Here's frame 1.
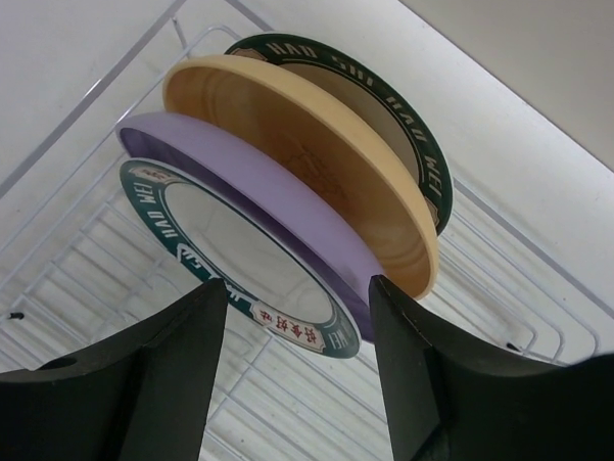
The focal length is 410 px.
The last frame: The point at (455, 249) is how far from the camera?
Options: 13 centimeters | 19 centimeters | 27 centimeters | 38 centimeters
38 centimeters
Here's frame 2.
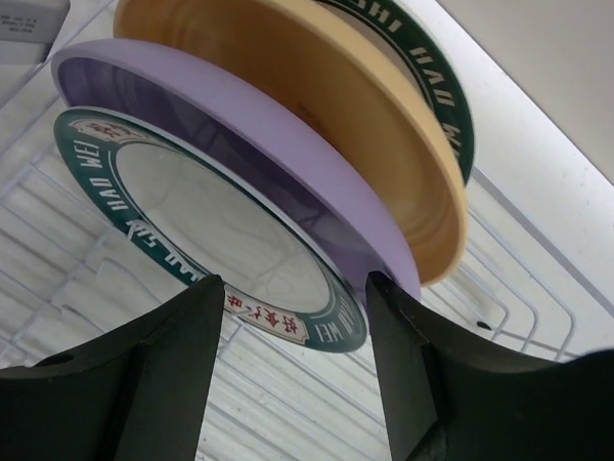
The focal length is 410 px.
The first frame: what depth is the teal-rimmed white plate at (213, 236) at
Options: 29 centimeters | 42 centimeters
29 centimeters
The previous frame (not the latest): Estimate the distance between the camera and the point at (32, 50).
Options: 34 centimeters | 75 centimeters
34 centimeters
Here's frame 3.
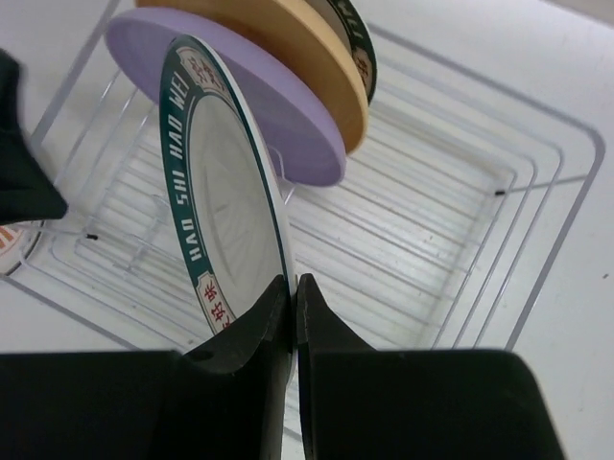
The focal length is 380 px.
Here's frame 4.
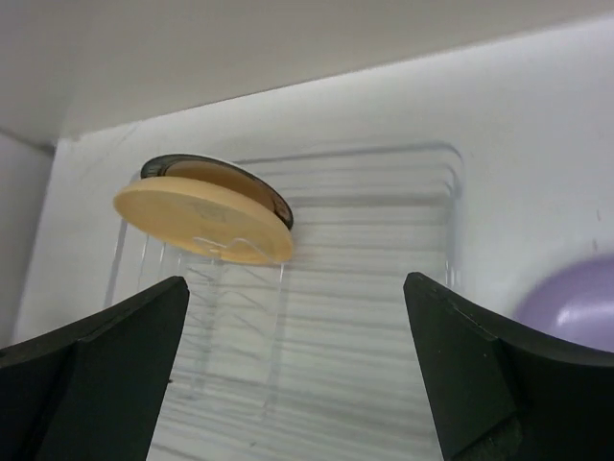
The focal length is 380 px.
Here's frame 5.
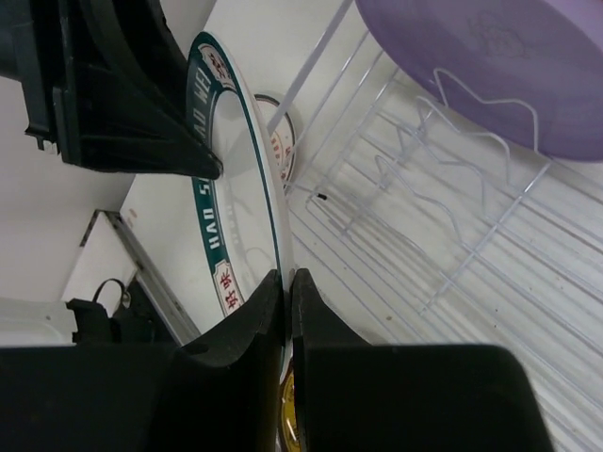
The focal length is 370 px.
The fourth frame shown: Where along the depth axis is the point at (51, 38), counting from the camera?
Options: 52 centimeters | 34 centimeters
52 centimeters
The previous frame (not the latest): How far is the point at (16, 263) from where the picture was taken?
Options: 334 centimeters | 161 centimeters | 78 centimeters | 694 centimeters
78 centimeters
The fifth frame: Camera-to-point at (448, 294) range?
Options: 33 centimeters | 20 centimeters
33 centimeters
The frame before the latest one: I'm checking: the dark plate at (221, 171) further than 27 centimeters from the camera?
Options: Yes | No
Yes
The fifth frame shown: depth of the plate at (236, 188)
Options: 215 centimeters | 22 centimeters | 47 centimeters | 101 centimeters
22 centimeters
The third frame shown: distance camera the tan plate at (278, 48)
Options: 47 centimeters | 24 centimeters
24 centimeters
